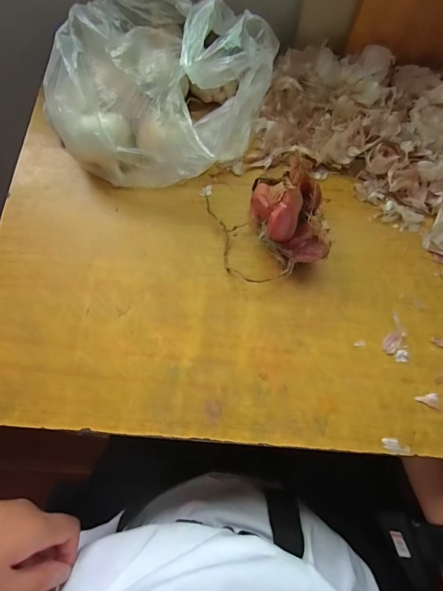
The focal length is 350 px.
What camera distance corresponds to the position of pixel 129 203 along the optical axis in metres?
0.336

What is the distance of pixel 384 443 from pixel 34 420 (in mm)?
274

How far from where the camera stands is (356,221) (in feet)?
1.076

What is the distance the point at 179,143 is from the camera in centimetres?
29.2

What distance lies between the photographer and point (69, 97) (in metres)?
0.278

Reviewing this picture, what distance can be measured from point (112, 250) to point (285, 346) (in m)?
0.175

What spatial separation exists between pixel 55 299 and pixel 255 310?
6.79 inches

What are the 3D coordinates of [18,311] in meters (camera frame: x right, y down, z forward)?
(-0.174, 0.014, 0.306)

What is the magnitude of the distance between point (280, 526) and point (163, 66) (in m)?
0.423

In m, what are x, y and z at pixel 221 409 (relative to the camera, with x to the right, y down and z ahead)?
(0.000, 0.090, 0.281)

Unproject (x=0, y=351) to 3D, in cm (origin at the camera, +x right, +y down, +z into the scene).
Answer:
(-18.3, 4.7, 29.8)

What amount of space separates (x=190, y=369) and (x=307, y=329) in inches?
4.09

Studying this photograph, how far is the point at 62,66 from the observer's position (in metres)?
0.271

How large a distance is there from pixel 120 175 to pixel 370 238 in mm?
239

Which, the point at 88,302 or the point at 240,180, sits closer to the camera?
the point at 88,302

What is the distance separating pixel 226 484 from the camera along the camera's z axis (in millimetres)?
380

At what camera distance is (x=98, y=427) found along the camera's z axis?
0.917ft

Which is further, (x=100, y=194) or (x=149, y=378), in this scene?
(x=100, y=194)

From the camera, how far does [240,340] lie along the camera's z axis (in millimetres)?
297

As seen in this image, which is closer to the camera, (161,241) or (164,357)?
(164,357)

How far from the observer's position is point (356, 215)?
329mm
